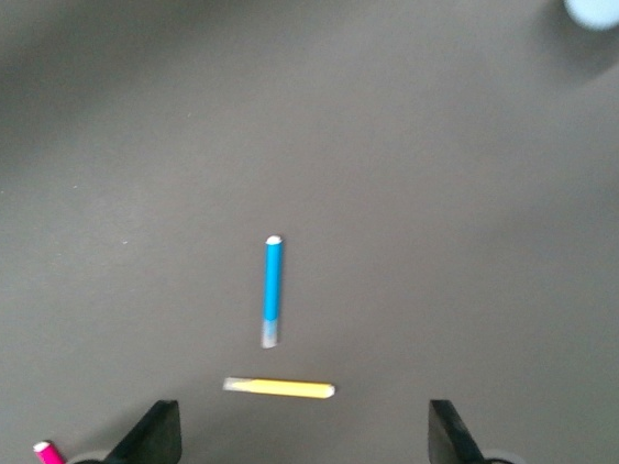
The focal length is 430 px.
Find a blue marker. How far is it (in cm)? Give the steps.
Pixel: (273, 261)
Edges: (269, 348), (275, 236)
Size in pixels = √((275 − 269)² + (348 − 236)²) = 112 px
Real size ≈ 13.8 cm
Depth = focal length × real size ÷ size in pixels = 430 × 13.8 ÷ 112 = 53.0 cm
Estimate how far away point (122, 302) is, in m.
0.511
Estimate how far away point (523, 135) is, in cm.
45.1
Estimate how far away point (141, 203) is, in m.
0.483
